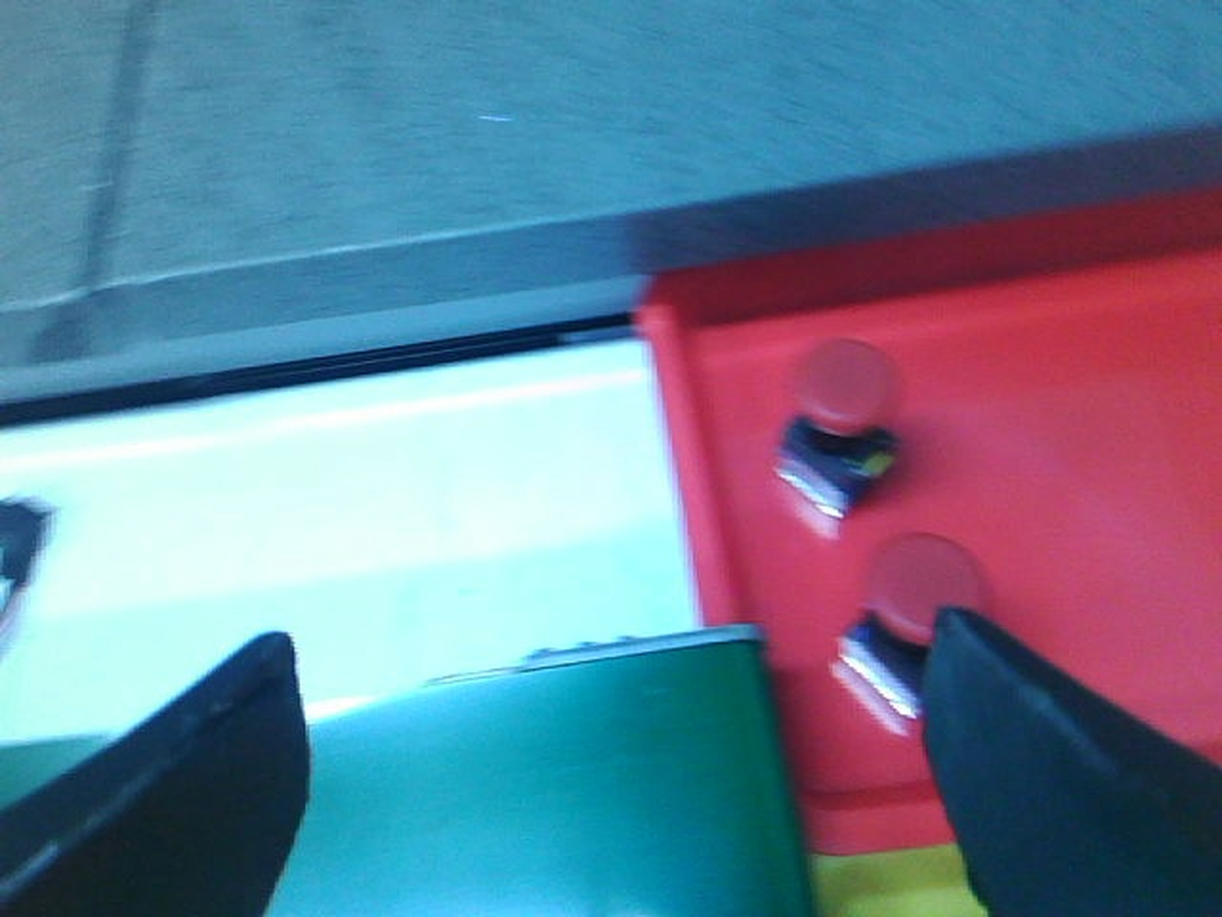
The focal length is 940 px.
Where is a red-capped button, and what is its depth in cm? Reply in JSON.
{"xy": [923, 574], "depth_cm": 30.0}
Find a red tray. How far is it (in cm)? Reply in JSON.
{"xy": [1054, 342], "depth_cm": 42.3}
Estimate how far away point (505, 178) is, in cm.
37.9
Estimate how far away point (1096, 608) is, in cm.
36.5
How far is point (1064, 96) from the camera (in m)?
0.37
